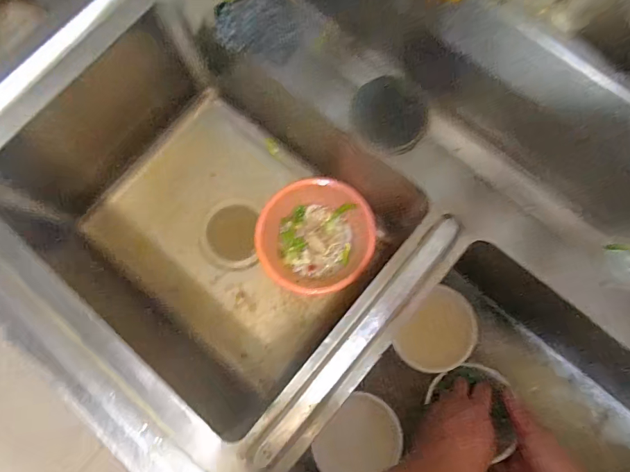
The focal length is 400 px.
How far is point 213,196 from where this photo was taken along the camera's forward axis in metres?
0.620

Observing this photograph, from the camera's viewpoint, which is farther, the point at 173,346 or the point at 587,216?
the point at 173,346

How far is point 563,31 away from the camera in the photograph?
30.1 centimetres

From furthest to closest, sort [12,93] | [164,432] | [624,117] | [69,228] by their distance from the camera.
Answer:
1. [69,228]
2. [12,93]
3. [164,432]
4. [624,117]

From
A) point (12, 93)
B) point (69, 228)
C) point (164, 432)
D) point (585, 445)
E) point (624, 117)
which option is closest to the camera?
point (624, 117)

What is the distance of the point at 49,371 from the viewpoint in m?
0.373

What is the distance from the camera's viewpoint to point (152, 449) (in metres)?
0.358

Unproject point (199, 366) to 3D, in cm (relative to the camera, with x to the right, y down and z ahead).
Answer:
(-16.0, 18.1, 54.6)

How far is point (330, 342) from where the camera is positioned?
1.239ft

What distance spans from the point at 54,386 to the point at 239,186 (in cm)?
35.2

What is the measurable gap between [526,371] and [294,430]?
342mm

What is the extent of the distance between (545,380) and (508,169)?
29.9 cm

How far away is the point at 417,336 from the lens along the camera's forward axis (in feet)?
1.649

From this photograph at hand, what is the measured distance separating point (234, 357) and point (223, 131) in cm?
34.2

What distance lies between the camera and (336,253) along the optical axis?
1.896ft

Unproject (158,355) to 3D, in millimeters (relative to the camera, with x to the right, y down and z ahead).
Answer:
(-212, 161, 534)

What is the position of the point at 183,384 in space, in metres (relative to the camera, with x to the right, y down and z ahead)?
(-0.178, 0.201, 0.533)

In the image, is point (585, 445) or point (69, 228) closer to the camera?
point (585, 445)

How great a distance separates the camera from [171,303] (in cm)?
56.3

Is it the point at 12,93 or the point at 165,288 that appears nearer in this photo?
the point at 12,93

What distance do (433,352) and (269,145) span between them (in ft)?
1.249

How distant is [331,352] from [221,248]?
11.17 inches

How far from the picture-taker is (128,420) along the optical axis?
1.192 ft
